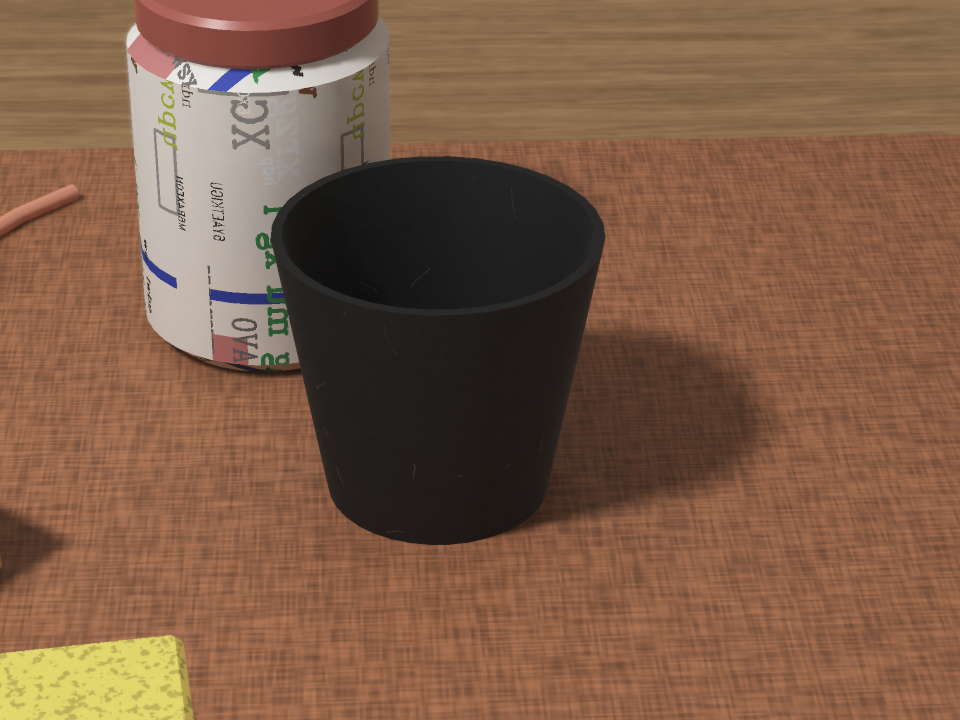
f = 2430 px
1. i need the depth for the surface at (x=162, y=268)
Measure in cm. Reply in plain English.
Somewhere near 74.9 centimeters.
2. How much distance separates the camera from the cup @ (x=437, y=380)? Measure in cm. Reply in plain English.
It's roughly 64.2 centimeters from the lens.
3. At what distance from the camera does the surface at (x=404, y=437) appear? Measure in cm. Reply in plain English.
That's 65.6 centimeters.
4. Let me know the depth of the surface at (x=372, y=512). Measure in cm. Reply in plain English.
Depth: 68.0 centimeters.
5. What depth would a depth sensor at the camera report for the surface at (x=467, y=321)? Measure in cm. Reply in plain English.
The depth is 62.9 centimeters.
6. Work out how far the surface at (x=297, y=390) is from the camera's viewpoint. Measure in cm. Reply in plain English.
Looks like 75.0 centimeters.
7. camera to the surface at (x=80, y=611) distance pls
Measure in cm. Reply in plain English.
It's roughly 65.4 centimeters from the lens.
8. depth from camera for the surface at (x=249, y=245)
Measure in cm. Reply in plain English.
Its depth is about 72.9 centimeters.
